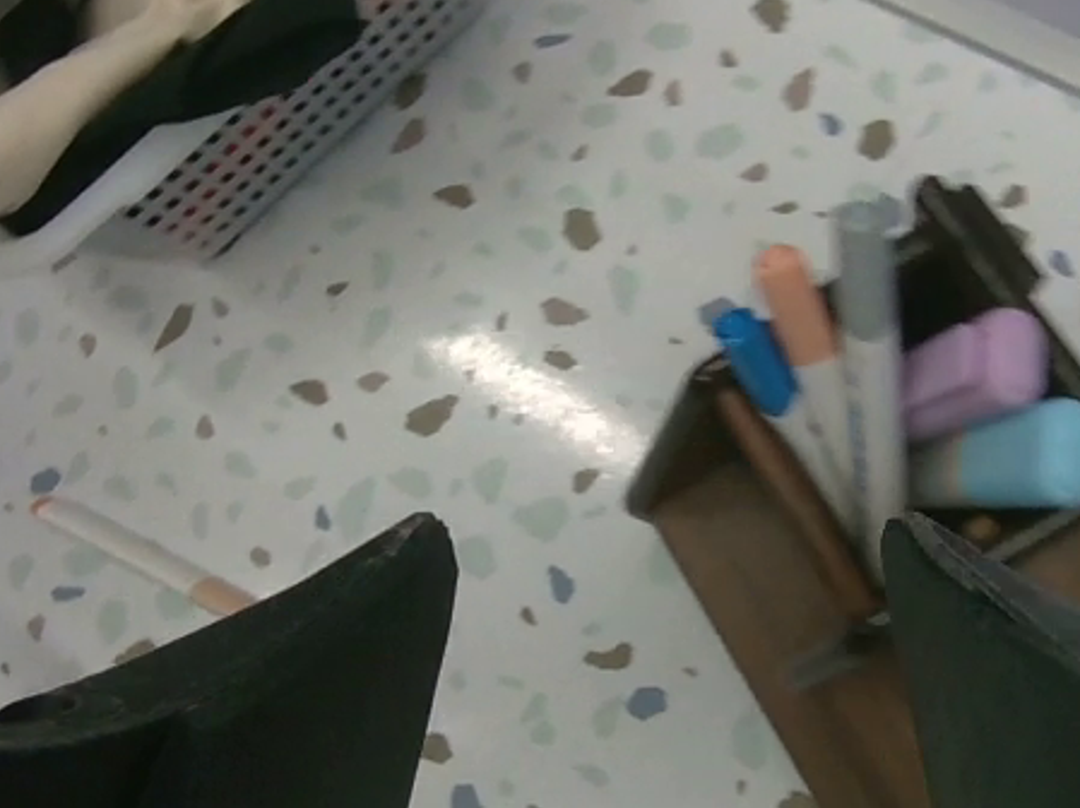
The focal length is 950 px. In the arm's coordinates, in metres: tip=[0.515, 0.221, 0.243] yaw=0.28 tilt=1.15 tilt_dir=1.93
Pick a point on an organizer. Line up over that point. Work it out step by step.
Organizer: at (847, 792)
Going straight down, the gripper lands at: (756, 612)
Offset right in the picture ~ 0.028 m
Offset up in the picture ~ -0.057 m
Picture right, in the arm's axes = (cos(yaw), sin(yaw)) = (cos(0.28), sin(0.28)) = (0.961, 0.276)
Picture up, in the arm's axes = (-sin(yaw), cos(yaw)) = (-0.276, 0.961)
Move = offset right * picture right + offset up * picture up = 0.028 * (0.961, 0.276) + (-0.057) * (-0.276, 0.961) = (0.043, -0.047) m
New position = tip + move = (0.515, 0.221) + (0.043, -0.047) = (0.558, 0.174) m
Distance to move = sqrt(0.043**2 + (-0.047)**2) = 0.064 m
Lined up before the move (within 0.02 m)? 0.064 >= 0.02, so no
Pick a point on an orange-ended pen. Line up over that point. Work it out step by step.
Orange-ended pen: at (138, 549)
Going straight down, the gripper lands at: (756, 612)
Offset right in the picture ~ -0.274 m
Offset up in the picture ~ 0.031 m
Picture right, in the arm's axes = (cos(yaw), sin(yaw)) = (cos(0.28), sin(0.28)) = (0.961, 0.276)
Picture up, in the arm's axes = (-sin(yaw), cos(yaw)) = (-0.276, 0.961)
Move = offset right * picture right + offset up * picture up = -0.274 * (0.961, 0.276) + 0.031 * (-0.276, 0.961) = (-0.272, -0.046) m
New position = tip + move = (0.515, 0.221) + (-0.272, -0.046) = (0.243, 0.175) m
Distance to move = sqrt((-0.272)**2 + (-0.046)**2) = 0.276 m
Lined up before the move (within 0.02 m)? 0.276 >= 0.02, so no
